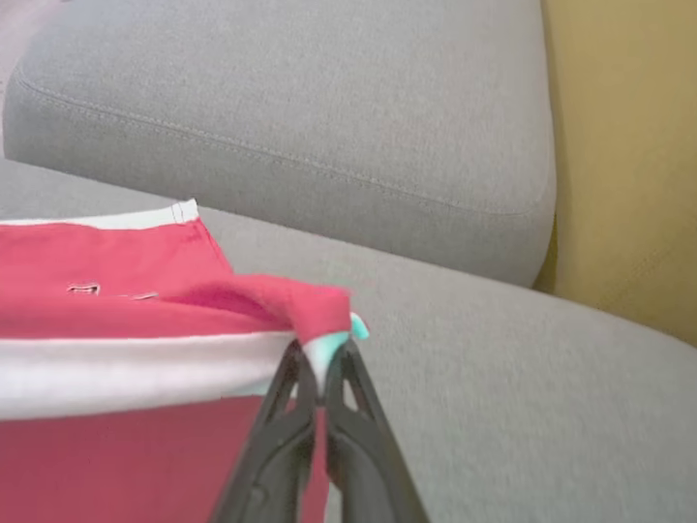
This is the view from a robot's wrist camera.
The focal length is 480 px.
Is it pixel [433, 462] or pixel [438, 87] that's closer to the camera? That would be pixel [433, 462].
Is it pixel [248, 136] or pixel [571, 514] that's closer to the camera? That would be pixel [571, 514].
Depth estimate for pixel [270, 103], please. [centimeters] 44.3cm or so.
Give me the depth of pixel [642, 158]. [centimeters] Estimated at 44.3cm.
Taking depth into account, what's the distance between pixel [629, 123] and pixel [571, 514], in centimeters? That's roughly 38.1cm.
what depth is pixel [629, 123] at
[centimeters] That's 47.4cm.
